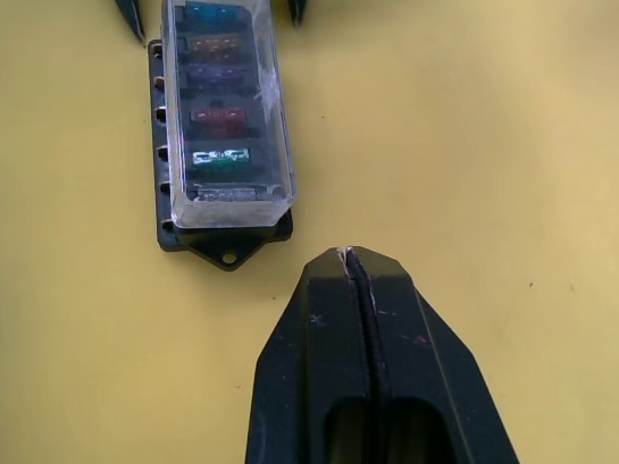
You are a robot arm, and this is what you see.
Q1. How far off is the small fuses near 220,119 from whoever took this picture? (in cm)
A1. 16.0 cm.

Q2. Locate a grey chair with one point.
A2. No grey chair in view.

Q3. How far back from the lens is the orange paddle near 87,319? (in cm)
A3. Not in frame.

